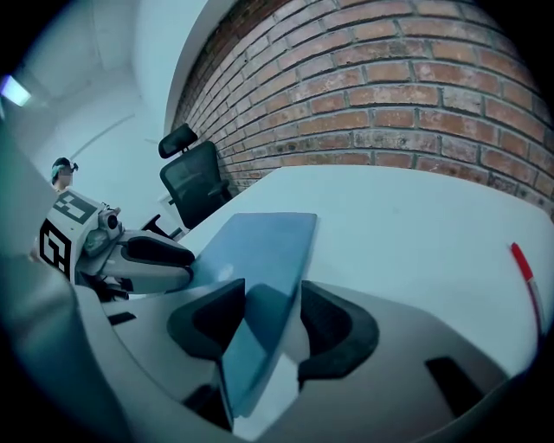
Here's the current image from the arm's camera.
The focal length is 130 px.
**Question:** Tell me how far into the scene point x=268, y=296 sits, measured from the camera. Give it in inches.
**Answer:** approx. 4.3 in

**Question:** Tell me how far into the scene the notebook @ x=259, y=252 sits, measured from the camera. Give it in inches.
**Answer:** approx. 6.0 in

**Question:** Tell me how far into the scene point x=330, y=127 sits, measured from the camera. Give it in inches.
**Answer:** approx. 13.5 in

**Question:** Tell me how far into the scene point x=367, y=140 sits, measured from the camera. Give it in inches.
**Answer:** approx. 11.6 in

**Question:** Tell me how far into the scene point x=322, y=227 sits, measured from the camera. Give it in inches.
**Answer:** approx. 6.2 in

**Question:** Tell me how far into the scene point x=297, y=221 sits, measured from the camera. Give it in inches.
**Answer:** approx. 6.8 in

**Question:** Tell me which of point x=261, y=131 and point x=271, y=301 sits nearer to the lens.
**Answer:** point x=271, y=301

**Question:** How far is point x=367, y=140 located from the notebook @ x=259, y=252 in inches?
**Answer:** approx. 16.2 in

